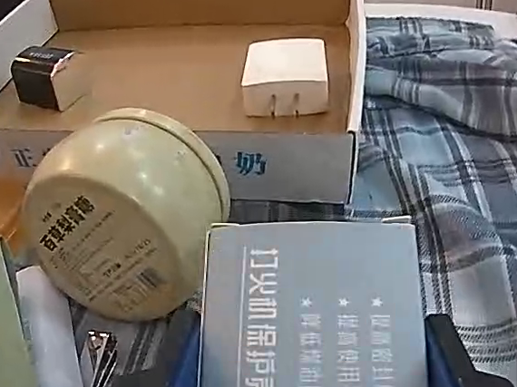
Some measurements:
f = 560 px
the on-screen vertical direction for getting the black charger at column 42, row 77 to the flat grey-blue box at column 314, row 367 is down
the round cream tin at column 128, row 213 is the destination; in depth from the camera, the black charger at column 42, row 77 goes closer
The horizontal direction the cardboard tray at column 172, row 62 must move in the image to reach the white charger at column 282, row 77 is right.
